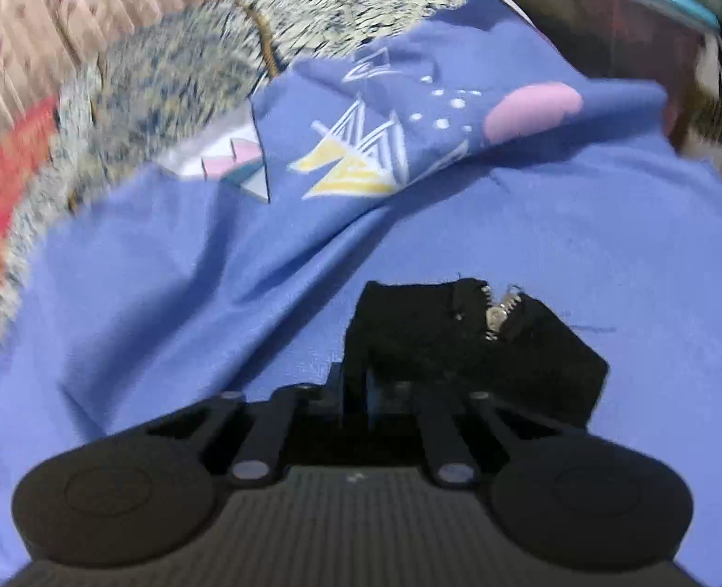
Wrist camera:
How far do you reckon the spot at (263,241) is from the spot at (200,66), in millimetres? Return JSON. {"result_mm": 192}
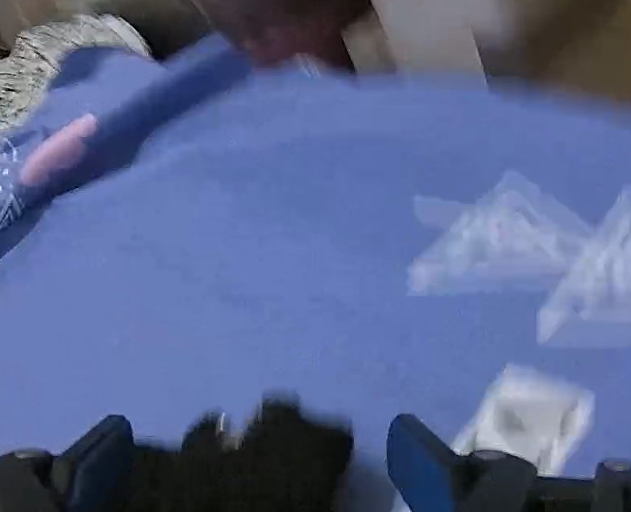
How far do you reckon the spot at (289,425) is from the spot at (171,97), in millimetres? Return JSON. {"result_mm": 287}
